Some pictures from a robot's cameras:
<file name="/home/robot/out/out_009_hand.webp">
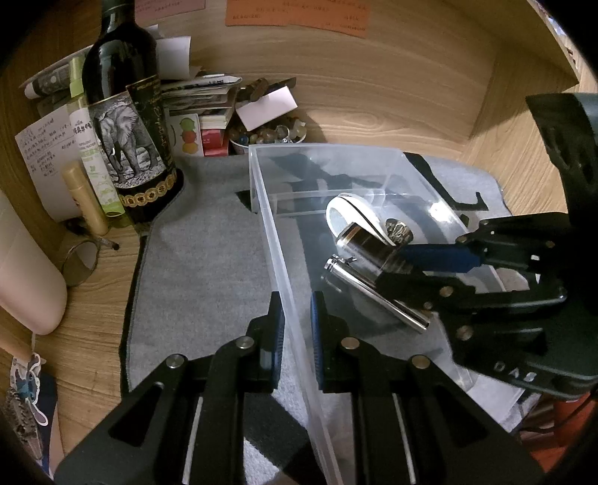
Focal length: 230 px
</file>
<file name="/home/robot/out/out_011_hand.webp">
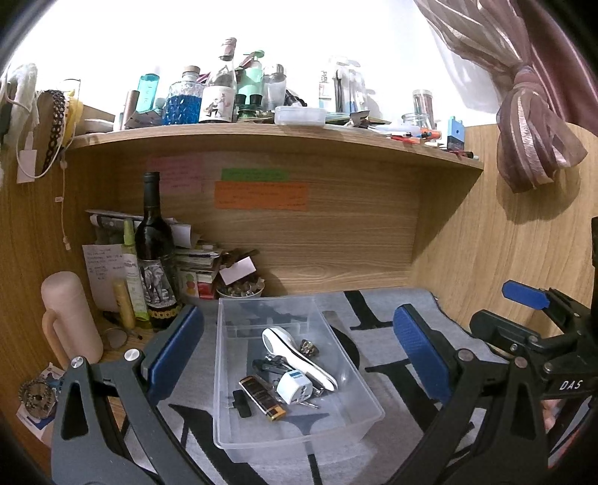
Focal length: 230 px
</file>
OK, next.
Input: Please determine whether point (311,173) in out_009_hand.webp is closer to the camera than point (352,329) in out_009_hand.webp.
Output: no
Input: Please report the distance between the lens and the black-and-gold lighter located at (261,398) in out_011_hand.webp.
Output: 24.6 centimeters
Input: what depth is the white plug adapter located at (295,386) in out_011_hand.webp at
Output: 23.6 centimeters
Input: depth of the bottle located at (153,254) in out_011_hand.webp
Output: 31.0 centimeters
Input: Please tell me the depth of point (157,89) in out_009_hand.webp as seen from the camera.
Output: 13.1 centimeters
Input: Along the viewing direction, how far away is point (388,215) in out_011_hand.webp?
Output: 57.2 centimeters
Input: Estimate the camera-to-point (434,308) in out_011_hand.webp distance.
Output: 47.5 centimeters
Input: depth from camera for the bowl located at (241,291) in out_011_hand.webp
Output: 45.5 centimeters
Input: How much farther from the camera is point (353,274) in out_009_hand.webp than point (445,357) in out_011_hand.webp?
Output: 12.4 centimeters
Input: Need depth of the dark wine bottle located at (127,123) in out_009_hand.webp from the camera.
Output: 12.4 centimeters
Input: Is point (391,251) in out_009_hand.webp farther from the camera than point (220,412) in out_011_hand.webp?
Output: no
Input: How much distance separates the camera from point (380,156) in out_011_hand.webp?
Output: 41.6 centimeters
